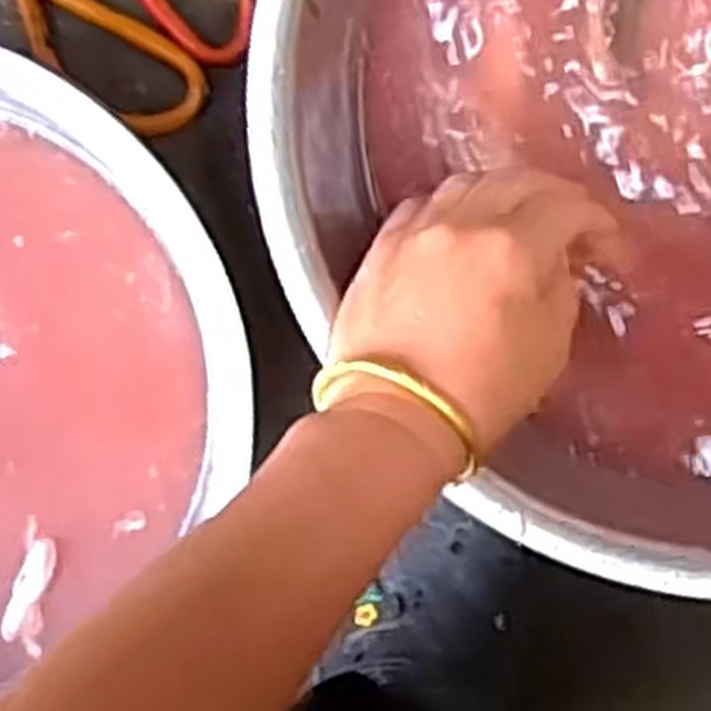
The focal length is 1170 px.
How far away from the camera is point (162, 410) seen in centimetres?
53.3

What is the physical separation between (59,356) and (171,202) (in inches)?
4.35

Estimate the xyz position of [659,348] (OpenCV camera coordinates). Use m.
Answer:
(0.134, -0.004, 0.518)

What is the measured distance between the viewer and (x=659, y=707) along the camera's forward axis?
573mm

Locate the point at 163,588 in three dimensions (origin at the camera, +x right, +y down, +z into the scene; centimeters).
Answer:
(-5.2, 6.3, 32.5)

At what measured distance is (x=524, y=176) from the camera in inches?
18.45

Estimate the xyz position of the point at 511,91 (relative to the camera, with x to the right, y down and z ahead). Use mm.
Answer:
(70, -118, 513)

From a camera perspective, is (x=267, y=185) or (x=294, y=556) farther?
(x=267, y=185)

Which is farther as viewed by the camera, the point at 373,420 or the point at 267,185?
the point at 267,185

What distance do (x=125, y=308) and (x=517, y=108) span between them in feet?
0.648

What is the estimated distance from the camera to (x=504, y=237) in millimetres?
421

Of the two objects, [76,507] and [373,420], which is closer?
[373,420]

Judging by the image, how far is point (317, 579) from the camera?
35.9cm

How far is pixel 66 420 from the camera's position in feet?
1.778

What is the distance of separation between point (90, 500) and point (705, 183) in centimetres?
31.3

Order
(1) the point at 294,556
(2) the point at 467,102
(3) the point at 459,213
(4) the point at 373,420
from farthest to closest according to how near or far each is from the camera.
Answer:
(2) the point at 467,102
(3) the point at 459,213
(4) the point at 373,420
(1) the point at 294,556

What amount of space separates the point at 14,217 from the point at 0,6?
10.9 centimetres

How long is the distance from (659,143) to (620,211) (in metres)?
0.035

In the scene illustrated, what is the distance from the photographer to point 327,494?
36.9 cm

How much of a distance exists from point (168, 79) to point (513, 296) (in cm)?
22.8

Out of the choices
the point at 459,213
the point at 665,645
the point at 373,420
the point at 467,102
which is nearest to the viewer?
the point at 373,420

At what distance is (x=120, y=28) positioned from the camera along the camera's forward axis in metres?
0.553

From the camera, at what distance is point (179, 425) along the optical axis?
1.747 ft
